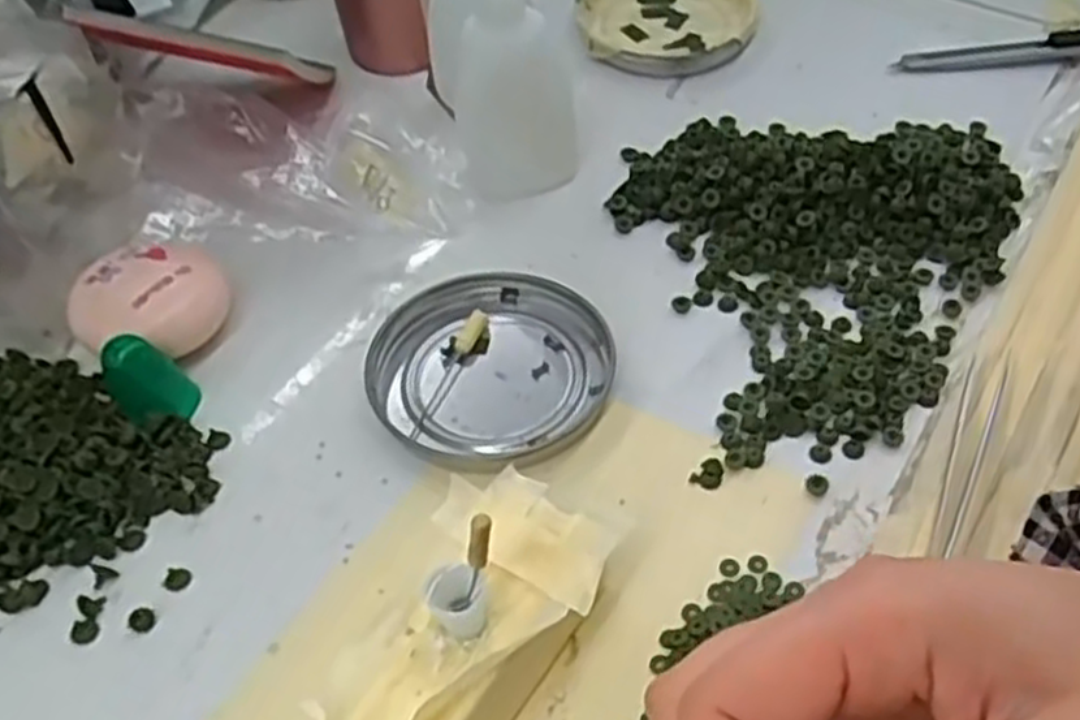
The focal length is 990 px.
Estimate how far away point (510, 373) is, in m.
0.33
